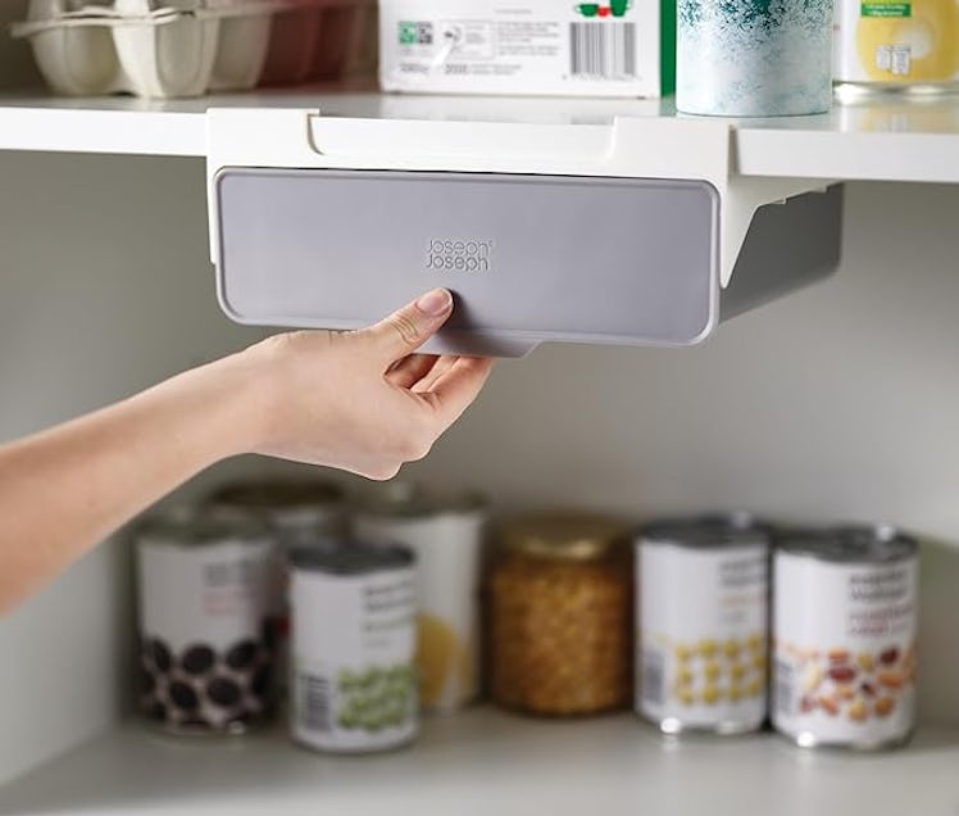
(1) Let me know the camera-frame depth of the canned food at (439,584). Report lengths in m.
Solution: 1.67 metres
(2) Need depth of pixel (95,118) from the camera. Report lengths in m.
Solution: 1.41 metres
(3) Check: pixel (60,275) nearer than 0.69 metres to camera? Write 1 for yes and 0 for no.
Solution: 0
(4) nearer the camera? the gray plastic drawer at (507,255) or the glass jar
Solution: the gray plastic drawer
